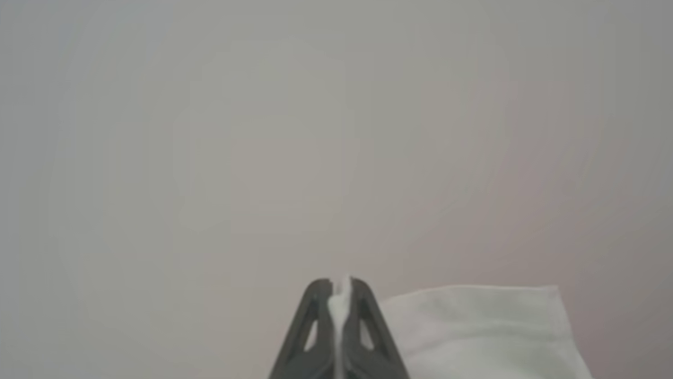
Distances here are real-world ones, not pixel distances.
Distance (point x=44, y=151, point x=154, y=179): 0.06 metres
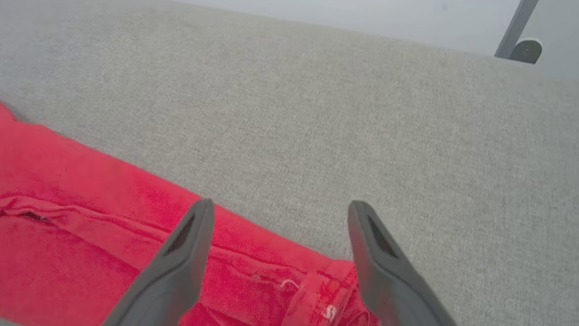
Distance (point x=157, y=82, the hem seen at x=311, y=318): 0.27 metres
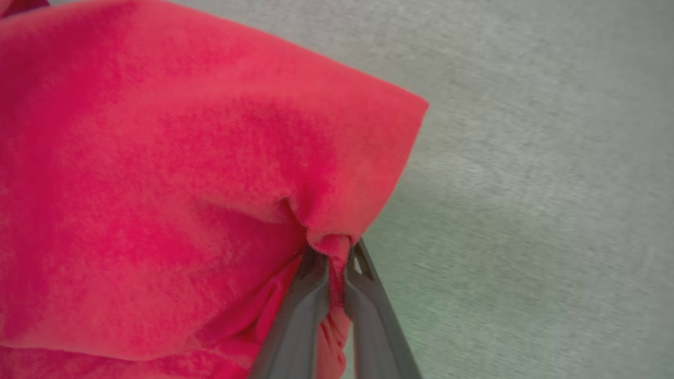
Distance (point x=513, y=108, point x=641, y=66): 0.08 metres
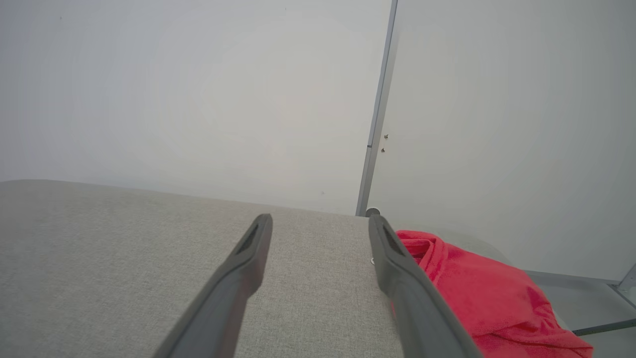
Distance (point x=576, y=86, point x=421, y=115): 0.38 metres
